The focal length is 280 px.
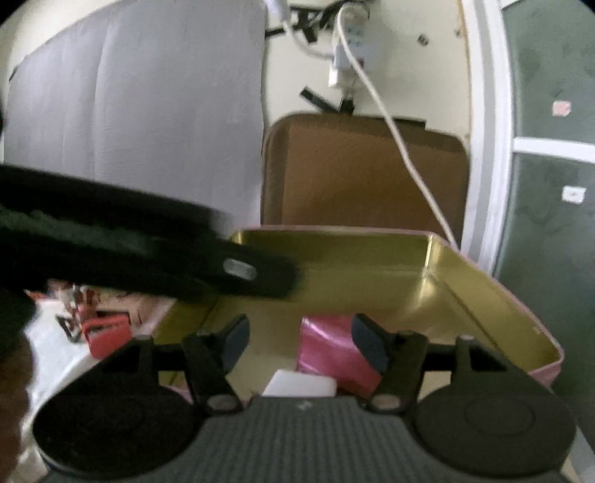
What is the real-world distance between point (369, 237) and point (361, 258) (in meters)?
0.036

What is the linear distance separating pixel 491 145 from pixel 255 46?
1.405 feet

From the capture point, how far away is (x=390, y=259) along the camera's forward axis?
412 millimetres

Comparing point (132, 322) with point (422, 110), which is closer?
point (132, 322)

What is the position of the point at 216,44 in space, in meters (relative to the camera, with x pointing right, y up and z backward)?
(-0.149, 0.362, -0.349)

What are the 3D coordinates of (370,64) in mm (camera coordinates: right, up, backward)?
(99, 287, -328)

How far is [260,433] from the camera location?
0.047m

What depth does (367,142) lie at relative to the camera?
399mm

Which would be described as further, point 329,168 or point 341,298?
point 329,168

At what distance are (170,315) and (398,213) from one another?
38.0 cm

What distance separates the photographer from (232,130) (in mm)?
407

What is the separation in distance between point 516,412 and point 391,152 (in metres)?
0.427

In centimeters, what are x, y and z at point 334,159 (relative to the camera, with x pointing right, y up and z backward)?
(4.6, 15.1, -40.8)

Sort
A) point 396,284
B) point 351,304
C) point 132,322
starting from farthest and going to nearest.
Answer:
point 396,284 → point 351,304 → point 132,322

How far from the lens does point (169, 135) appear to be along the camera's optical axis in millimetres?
404

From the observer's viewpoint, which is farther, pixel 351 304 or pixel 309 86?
pixel 309 86

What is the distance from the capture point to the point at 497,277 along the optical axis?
392 millimetres

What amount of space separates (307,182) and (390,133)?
6.23 inches

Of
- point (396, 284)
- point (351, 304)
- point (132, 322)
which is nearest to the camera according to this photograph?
point (132, 322)

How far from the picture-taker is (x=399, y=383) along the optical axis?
6.3 cm

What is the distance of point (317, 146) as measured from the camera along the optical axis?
0.400 metres

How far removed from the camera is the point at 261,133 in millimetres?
410

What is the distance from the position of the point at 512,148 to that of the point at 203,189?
1.692 feet
